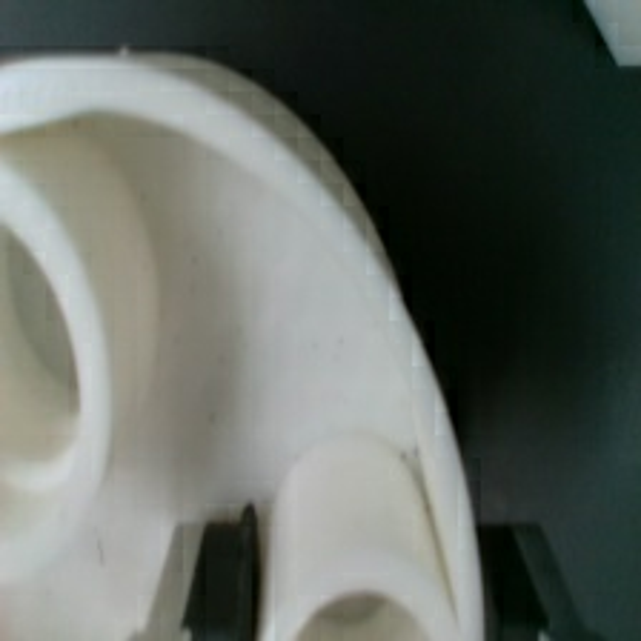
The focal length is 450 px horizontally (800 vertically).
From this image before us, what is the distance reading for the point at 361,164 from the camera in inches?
3.30

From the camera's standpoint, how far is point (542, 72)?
83mm

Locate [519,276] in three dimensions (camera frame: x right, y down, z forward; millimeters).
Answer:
(38, -4, 88)

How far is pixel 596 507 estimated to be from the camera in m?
0.098

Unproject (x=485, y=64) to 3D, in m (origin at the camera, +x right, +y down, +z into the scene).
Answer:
(0.029, -0.025, 0.082)

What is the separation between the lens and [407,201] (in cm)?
8.5

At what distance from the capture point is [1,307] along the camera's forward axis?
0.071 meters

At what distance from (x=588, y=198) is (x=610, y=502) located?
3.9 cm

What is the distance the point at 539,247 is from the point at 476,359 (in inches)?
0.66

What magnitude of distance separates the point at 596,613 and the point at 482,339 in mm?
48

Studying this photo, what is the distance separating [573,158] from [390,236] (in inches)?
1.38

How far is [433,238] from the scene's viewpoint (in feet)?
0.284

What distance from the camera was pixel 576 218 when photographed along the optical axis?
8.7cm

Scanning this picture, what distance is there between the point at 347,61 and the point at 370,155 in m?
0.010

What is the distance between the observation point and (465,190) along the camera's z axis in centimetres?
8.5

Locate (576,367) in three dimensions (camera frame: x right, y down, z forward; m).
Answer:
(0.051, 0.006, 0.092)

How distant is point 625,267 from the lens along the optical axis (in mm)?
89

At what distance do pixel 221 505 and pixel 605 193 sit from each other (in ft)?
0.259
